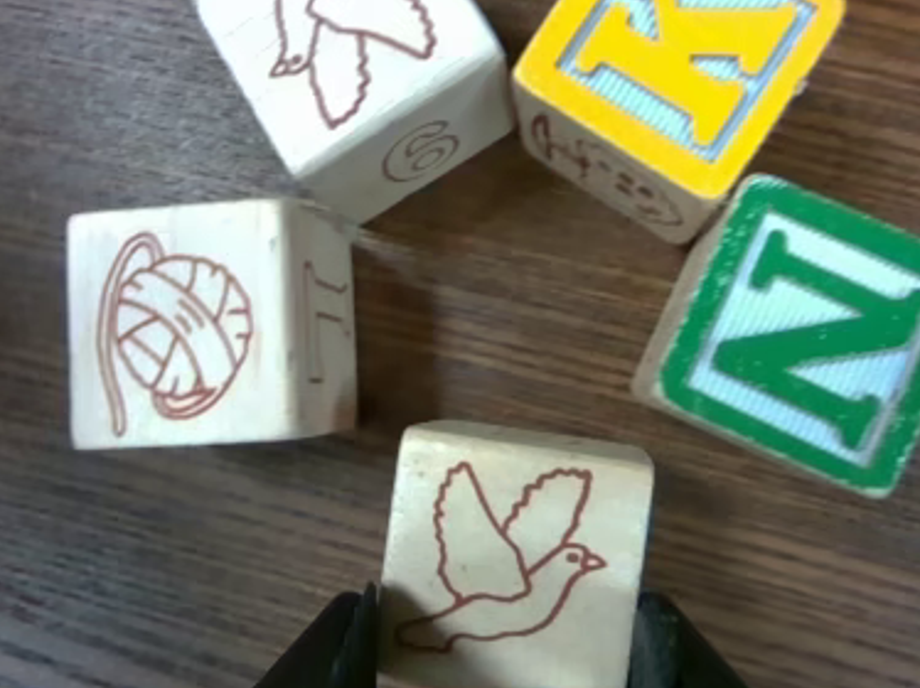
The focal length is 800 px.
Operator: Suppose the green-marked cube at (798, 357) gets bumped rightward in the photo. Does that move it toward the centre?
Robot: no
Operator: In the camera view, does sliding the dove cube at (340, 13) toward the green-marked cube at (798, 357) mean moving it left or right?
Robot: right
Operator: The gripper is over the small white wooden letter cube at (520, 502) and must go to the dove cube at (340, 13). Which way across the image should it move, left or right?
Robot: left
